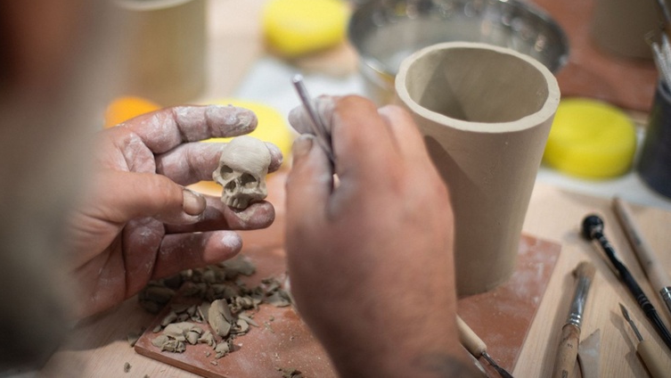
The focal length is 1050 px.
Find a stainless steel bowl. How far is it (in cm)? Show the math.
Pixel: (446, 22)
Edges: (348, 36), (555, 22)
Span in pixels = sqrt((555 - 348)^2 + (36 - 22)^2) = 207 px
True span: about 15.1 cm
Depth = focal length * true span / span in pixels = 1050 * 15.1 / 207 = 76.6 cm
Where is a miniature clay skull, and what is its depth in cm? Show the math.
Pixel: (242, 172)
Edges: (237, 209), (249, 136)
Span in pixels = sqrt((249 - 237)^2 + (209 - 136)^2) = 74 px
True span: about 3.9 cm
Depth = focal length * true span / span in pixels = 1050 * 3.9 / 74 = 55.3 cm
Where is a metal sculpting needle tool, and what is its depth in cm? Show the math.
Pixel: (314, 118)
Edges: (294, 75), (333, 166)
Span in pixels = sqrt((333 - 294)^2 + (166 - 75)^2) = 99 px
True span: about 4.7 cm
Depth = focal length * true span / span in pixels = 1050 * 4.7 / 99 = 49.8 cm
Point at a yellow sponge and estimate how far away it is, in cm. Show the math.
Pixel: (591, 140)
Edges: (550, 133), (635, 146)
Span in pixels = sqrt((635 - 550)^2 + (146 - 133)^2) = 86 px
True span: about 5.7 cm
Depth = focal length * true span / span in pixels = 1050 * 5.7 / 86 = 69.6 cm
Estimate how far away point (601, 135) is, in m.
0.697
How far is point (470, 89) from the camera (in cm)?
57.9
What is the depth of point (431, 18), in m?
0.776
